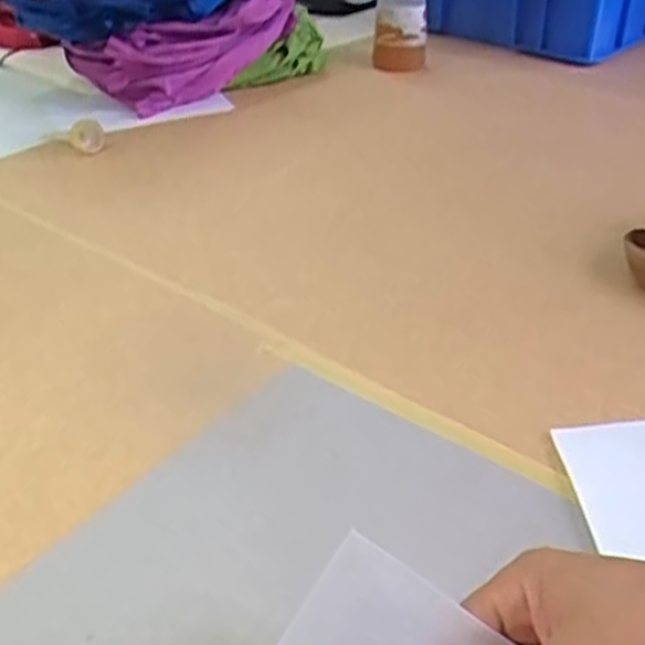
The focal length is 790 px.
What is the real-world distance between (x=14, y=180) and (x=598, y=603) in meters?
0.59

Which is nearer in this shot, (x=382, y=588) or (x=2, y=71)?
(x=382, y=588)

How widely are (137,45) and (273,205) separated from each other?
260 mm

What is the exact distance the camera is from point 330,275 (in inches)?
21.92

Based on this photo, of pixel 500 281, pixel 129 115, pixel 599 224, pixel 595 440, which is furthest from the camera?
pixel 129 115

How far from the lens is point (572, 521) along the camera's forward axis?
38.1 cm

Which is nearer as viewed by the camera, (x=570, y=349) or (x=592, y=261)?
(x=570, y=349)

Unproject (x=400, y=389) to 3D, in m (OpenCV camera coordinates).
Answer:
(0.045, 0.039, 0.462)

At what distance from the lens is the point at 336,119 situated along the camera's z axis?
81.3cm

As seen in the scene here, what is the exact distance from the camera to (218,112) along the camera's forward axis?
791mm

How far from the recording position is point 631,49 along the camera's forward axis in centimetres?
99.0

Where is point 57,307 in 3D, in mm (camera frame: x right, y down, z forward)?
(-176, -10, 534)

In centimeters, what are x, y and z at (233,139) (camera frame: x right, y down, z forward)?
(-8.6, -17.7, 76.5)

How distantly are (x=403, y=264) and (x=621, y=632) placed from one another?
355 millimetres

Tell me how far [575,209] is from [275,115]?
0.35 m

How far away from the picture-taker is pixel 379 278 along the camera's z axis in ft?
1.83

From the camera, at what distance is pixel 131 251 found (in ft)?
1.94

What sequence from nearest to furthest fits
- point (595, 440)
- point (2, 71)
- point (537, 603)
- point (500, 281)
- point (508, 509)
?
point (537, 603)
point (508, 509)
point (595, 440)
point (500, 281)
point (2, 71)

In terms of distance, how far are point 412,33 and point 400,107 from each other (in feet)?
0.41

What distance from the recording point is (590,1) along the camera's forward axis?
92.2 centimetres

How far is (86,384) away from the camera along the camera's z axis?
473mm

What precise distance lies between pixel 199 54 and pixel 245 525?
556 mm

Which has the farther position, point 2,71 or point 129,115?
point 2,71
